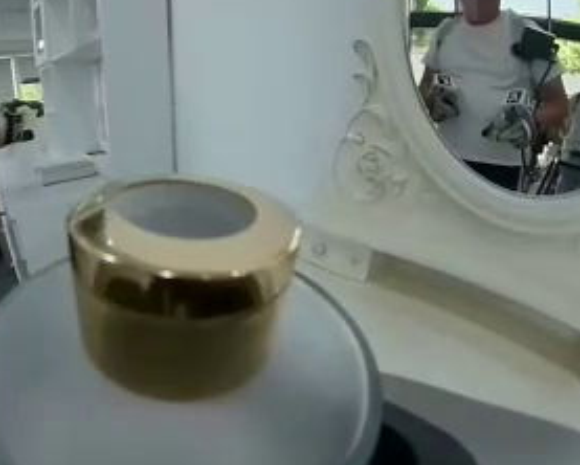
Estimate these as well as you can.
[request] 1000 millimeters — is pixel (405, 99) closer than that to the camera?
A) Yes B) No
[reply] A)
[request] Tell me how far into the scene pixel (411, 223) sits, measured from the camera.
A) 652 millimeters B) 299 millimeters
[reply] A)
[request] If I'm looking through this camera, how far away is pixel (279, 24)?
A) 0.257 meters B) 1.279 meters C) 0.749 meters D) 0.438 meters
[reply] C)
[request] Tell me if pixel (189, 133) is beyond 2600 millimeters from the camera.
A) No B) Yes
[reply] A)
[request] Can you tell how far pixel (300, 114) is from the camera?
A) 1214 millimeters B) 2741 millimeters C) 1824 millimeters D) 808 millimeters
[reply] D)
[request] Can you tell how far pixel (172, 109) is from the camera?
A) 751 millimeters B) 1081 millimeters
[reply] B)
